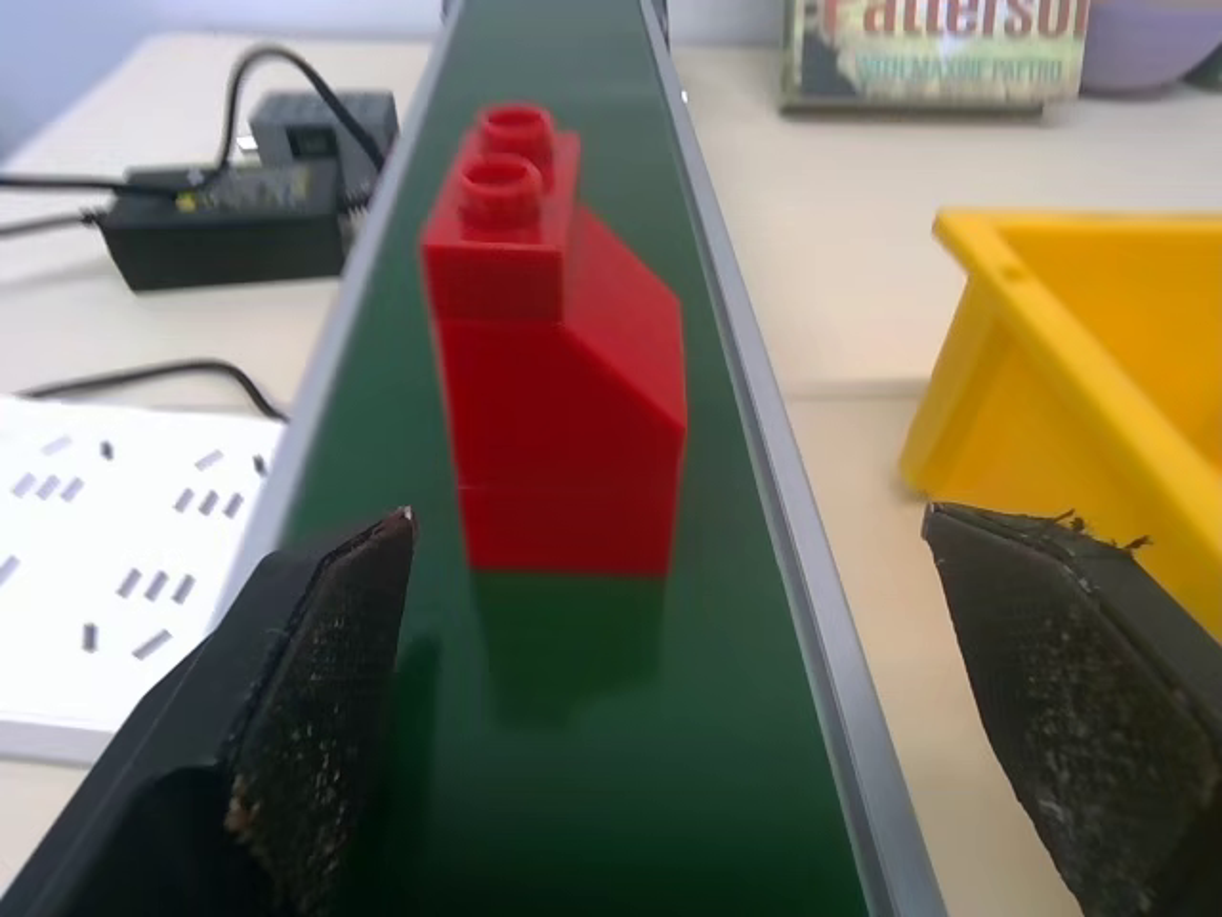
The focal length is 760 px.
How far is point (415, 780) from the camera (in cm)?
9.2
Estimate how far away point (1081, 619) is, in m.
0.069
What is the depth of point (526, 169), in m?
0.086
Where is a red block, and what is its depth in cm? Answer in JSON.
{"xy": [556, 344], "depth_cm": 9.1}
